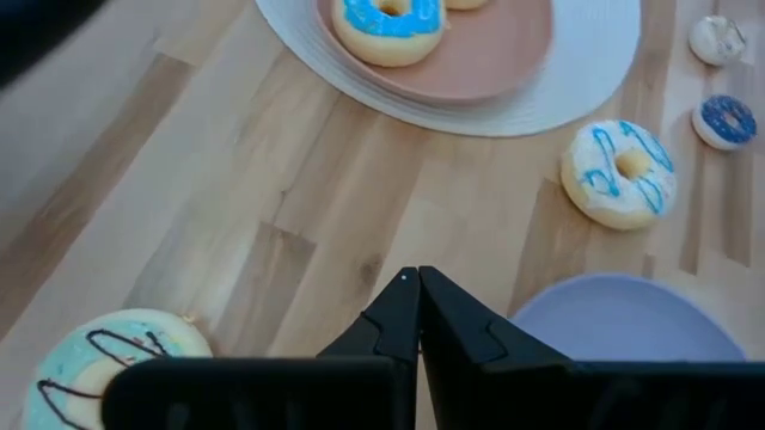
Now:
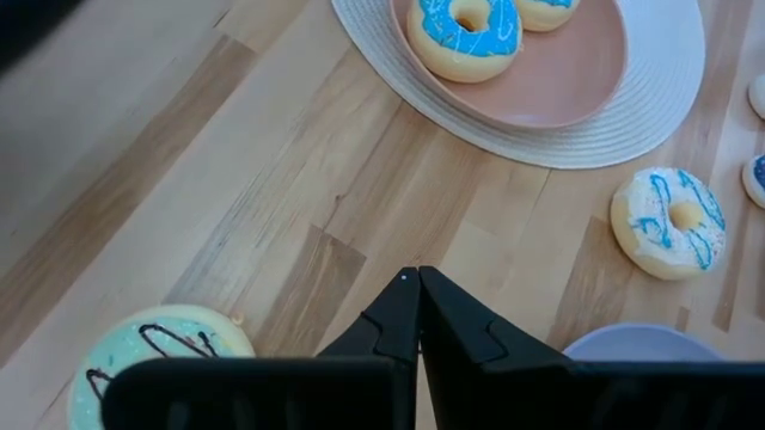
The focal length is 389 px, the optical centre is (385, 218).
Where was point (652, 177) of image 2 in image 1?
[593, 131]
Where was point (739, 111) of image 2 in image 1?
[682, 60]
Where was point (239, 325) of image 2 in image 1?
[191, 323]
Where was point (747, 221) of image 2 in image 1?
[704, 162]
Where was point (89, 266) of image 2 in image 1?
[43, 286]
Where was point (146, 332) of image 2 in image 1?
[94, 338]
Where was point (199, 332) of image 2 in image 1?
[146, 332]
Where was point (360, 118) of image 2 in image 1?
[299, 114]
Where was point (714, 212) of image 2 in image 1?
[660, 156]
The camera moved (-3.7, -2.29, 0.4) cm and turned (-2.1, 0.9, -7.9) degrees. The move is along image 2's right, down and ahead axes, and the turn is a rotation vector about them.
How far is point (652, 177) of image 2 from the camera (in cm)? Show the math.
In image 1: (593, 131)
Lens distortion: small
Without the rotation = (593, 131) rotated by (2.1, -0.9, 7.9) degrees = (598, 146)
Shift in x = 598 - 652 = -54 px
Pixels from centre = 598 - 385 = 213 px
Depth = (focal length · move right - pixels from centre · move ahead) / shift = (389 · (-3.7) - 213 · 0.4) / (-54) = (-1439.3 - 85.2) / (-54) = -1524.5 / (-54) = 28.2 cm
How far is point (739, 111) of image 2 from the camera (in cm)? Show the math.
In image 1: (682, 60)
Lens distortion: small
Without the rotation = (682, 60) rotated by (2.1, -0.9, 7.9) degrees = (696, 88)
Shift in x = 696 - 739 = -43 px
Pixels from centre = 696 - 385 = 311 px
Depth = (focal length · move right - pixels from centre · move ahead) / shift = (389 · (-3.7) - 311 · 0.4) / (-43) = (-1439.3 - 124.4) / (-43) = -1563.7 / (-43) = 36.4 cm
